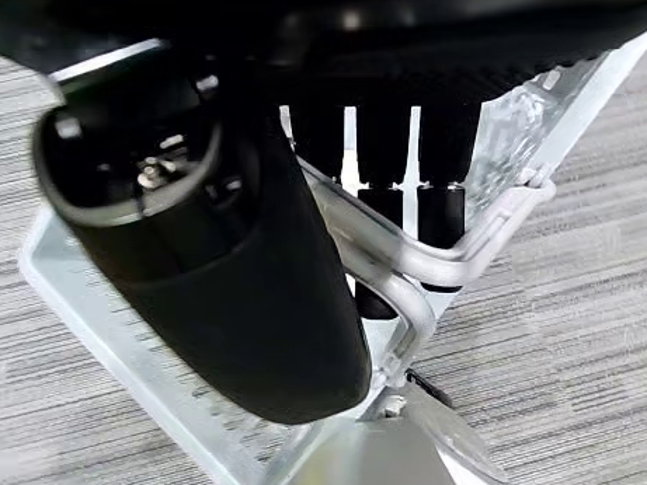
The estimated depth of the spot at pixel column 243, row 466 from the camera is 257 mm.
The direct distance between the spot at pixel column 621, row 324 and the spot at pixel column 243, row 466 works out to 588 mm.
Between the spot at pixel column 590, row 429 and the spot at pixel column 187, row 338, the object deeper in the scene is the spot at pixel column 590, row 429.
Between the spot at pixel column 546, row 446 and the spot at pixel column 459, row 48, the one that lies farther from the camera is the spot at pixel column 546, row 446.
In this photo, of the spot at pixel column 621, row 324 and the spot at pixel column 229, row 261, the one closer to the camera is the spot at pixel column 229, row 261.
